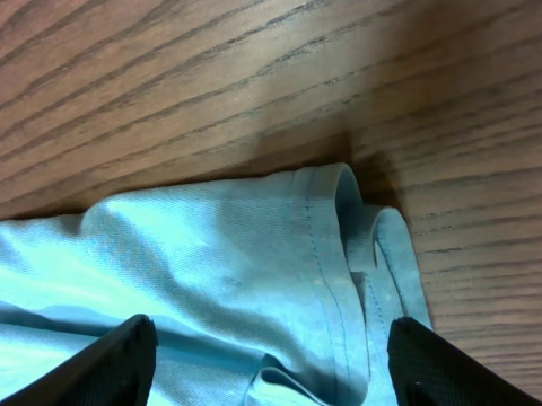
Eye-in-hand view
From the viewpoint of this photo, pixel (303, 33) is 11 centimetres away.
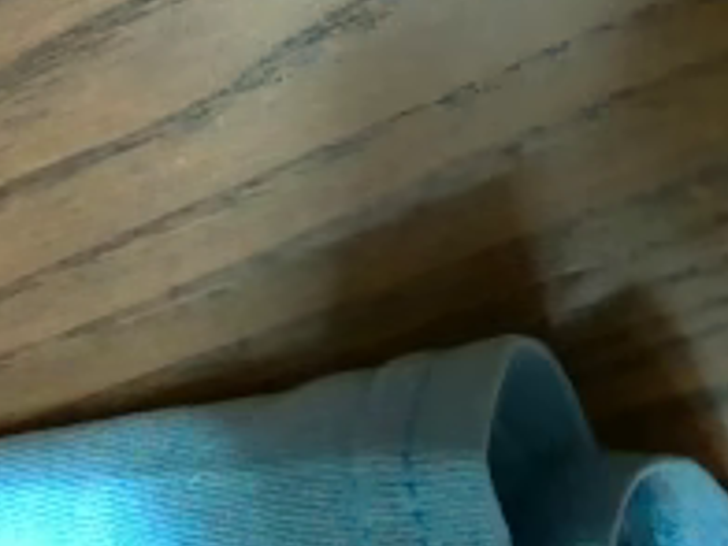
From the viewpoint of this photo, pixel (183, 31) is 13 centimetres away.
